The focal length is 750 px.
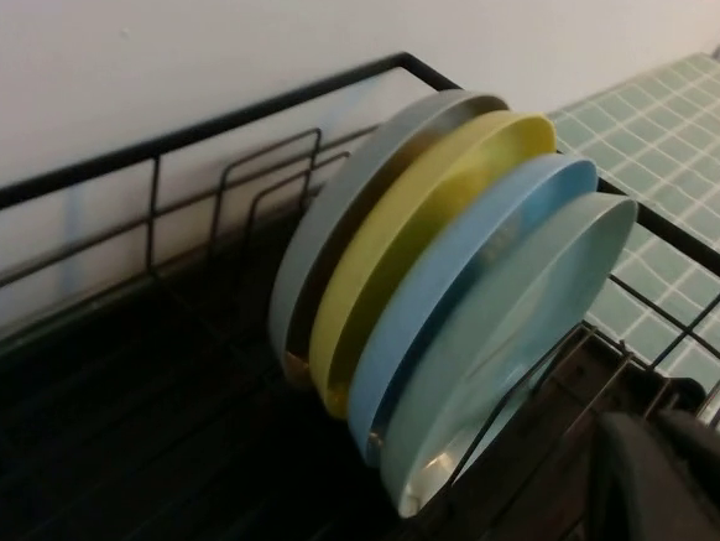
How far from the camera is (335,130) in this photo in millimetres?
546

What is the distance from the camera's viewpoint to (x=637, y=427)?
10.7 cm

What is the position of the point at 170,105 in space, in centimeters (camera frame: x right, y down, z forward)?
(-10.6, -9.2, 42.3)

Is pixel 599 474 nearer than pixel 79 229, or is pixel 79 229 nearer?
pixel 599 474

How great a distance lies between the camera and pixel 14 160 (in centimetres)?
37.2

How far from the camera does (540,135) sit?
396mm

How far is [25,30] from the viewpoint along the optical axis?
333 millimetres

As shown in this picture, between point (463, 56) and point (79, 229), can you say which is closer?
point (79, 229)

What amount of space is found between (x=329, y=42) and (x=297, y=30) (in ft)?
0.109

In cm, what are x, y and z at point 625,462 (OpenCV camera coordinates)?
(3.4, 2.5, 9.7)

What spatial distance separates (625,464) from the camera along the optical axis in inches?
3.82

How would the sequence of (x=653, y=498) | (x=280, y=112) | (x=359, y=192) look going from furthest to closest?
(x=280, y=112) → (x=359, y=192) → (x=653, y=498)

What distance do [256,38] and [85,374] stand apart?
0.215 meters

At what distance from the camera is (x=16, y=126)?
36.0cm

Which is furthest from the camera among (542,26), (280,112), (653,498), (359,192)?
(542,26)

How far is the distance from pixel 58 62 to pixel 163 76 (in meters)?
0.062

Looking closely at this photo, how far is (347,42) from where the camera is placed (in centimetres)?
49.5

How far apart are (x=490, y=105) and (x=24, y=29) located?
0.219 metres

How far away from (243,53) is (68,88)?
0.351 ft

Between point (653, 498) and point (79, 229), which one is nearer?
point (653, 498)

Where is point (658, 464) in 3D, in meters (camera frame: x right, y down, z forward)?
(0.038, 0.024, 0.095)

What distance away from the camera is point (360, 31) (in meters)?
0.497

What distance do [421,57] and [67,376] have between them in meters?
0.333
